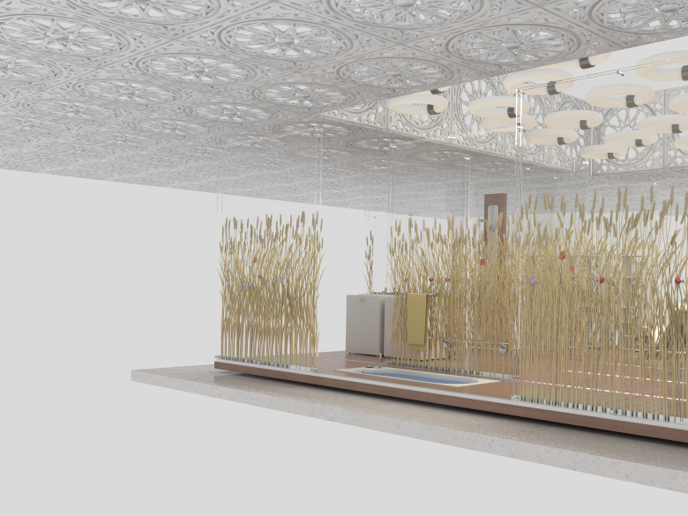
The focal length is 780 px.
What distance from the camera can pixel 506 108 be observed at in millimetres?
9431

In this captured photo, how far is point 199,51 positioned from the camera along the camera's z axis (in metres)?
6.34

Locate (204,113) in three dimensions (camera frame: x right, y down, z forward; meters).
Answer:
(-1.55, -1.60, 8.72)

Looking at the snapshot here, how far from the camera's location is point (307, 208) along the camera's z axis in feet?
27.6

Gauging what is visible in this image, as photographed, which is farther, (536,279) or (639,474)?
(536,279)

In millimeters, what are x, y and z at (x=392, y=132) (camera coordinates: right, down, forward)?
(597, -1523, 9564)

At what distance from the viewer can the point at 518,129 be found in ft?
21.4

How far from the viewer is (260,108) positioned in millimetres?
8336

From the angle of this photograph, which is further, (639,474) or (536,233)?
(536,233)

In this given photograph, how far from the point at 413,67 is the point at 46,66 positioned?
10.5 feet

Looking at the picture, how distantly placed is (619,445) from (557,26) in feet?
9.86

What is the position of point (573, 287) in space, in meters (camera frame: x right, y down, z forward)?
(1.80, 0.23, 6.10)

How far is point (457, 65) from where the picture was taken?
658 cm

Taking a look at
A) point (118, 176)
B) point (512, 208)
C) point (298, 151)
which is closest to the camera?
point (512, 208)

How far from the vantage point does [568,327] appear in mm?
6118

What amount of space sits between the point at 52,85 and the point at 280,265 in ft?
9.66

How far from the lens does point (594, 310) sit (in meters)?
5.96

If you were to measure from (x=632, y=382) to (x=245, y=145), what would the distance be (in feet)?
17.5

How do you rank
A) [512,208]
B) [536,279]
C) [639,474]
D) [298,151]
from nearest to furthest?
1. [639,474]
2. [536,279]
3. [512,208]
4. [298,151]

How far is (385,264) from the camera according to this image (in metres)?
10.9

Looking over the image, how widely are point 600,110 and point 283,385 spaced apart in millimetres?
4407

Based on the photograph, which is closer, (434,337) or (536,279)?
(536,279)

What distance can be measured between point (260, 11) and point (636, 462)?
3.89 m
